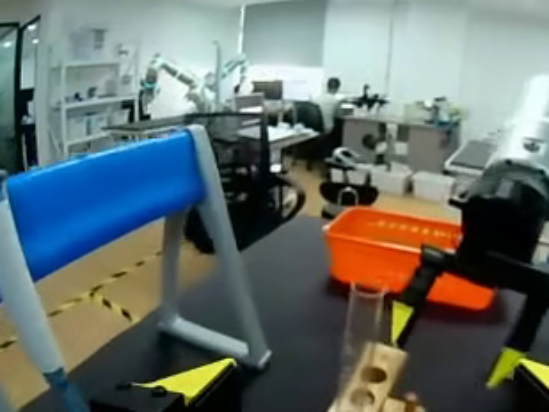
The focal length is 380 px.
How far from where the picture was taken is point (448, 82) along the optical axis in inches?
175.89

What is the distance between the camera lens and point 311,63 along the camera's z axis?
5487mm

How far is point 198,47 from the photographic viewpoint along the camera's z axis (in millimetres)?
5456

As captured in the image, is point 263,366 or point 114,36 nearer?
point 263,366

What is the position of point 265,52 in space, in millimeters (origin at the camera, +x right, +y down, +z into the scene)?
(-250, -2498, 5859)

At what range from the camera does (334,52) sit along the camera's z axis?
525.3cm

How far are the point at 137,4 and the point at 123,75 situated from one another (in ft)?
3.29

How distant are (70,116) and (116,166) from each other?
445.2cm

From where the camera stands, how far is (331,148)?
473.0 centimetres

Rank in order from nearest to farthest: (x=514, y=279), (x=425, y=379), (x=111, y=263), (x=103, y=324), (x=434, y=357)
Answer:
(x=514, y=279) → (x=425, y=379) → (x=434, y=357) → (x=103, y=324) → (x=111, y=263)

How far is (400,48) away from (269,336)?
5.13 m

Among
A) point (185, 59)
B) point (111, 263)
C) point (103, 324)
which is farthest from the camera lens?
point (185, 59)

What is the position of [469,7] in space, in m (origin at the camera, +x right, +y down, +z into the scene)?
(2.424, -2.751, 4.076)

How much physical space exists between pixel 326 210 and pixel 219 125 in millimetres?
751

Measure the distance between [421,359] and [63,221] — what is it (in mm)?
420

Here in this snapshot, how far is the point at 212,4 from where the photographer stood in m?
5.48

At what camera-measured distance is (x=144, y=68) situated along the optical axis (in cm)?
475.1

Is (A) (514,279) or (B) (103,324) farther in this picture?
(B) (103,324)

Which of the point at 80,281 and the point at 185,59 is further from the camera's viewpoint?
the point at 185,59

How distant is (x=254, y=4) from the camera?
5.72 m

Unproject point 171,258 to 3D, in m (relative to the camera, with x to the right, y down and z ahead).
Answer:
(-0.127, 0.061, 0.446)

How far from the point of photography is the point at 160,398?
0.270 feet

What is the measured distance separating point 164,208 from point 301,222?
572 mm
